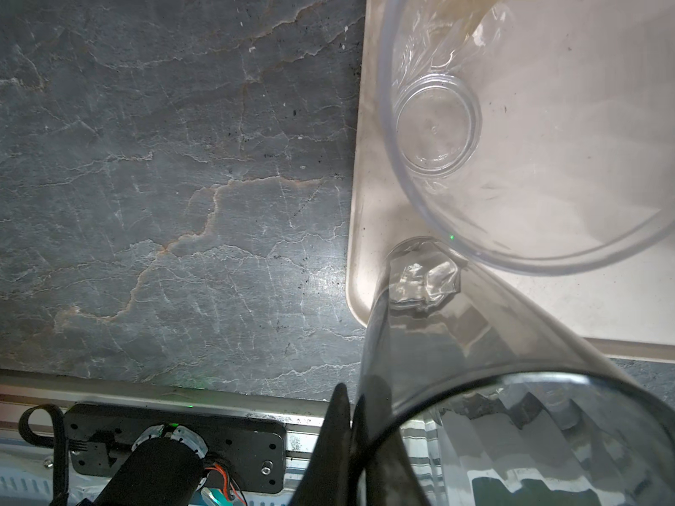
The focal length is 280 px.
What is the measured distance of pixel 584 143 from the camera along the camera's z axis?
176 millimetres

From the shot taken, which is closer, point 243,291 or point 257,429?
point 243,291

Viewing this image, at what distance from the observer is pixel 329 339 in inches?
9.55

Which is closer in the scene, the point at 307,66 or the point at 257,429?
the point at 307,66

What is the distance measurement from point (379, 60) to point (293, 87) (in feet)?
0.193

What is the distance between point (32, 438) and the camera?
0.264 meters

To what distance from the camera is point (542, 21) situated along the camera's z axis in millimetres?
159

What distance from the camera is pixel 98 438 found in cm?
29.8

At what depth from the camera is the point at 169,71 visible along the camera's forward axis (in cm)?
19.6

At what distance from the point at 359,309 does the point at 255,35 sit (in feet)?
0.627

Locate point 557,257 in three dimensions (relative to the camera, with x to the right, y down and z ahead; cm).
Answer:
(16.5, 0.3, 20.0)

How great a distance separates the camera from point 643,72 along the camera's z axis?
16.0 cm

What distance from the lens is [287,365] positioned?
25.4 cm

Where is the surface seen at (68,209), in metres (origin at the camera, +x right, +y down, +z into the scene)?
(-0.204, -0.031, 0.233)

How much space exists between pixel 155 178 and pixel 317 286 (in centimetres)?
14.0

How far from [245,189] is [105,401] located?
23.4cm

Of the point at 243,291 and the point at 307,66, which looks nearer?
the point at 307,66
